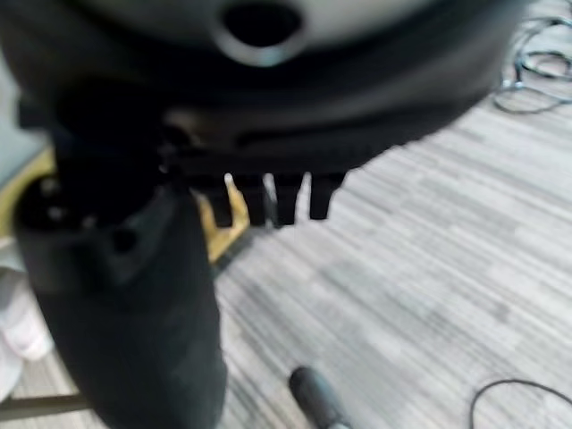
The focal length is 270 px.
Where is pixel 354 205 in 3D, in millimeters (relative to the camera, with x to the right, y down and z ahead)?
(167, -46, 654)

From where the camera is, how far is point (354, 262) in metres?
0.593

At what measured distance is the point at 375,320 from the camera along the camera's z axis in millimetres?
534

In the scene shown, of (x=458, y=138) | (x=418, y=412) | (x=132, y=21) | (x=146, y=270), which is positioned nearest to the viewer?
(x=132, y=21)

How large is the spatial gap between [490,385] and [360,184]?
461mm

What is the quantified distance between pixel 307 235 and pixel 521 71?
0.708 meters

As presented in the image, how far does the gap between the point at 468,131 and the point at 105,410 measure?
0.828 metres

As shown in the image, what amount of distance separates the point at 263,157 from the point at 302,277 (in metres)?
0.562

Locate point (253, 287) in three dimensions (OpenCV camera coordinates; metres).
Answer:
(-0.076, 0.148, 0.624)

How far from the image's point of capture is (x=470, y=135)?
66.3 cm

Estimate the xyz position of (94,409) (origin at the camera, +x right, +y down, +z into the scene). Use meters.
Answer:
(-0.054, 0.052, 0.074)

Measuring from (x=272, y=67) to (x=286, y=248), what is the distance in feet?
1.997

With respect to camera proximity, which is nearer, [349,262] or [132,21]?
[132,21]

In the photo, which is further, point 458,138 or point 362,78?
point 458,138

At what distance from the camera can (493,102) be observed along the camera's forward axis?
0.681 meters

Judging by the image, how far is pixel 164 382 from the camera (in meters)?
0.075

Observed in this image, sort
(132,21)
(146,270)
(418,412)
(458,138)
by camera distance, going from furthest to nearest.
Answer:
(458,138) → (418,412) → (146,270) → (132,21)

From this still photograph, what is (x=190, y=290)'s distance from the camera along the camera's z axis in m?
0.074

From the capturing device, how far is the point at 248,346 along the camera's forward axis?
57.1cm

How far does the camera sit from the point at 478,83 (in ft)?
0.164

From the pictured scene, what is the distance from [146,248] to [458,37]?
0.071 meters

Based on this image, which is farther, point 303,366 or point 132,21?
point 303,366

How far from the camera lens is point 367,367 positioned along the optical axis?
50.3 cm
